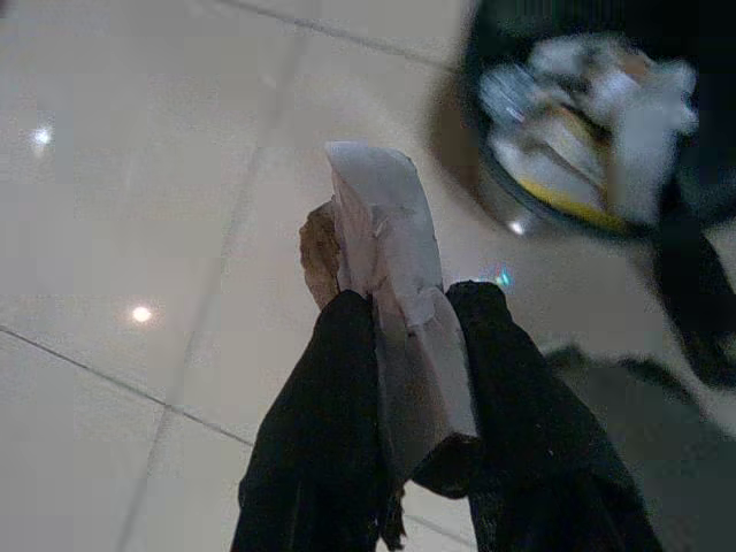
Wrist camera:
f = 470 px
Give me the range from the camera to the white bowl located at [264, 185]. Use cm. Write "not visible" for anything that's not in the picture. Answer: not visible
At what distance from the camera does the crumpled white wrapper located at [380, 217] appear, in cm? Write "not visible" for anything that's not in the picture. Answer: Estimated at 9.4 centimetres.
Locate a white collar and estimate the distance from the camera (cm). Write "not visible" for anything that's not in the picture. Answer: not visible
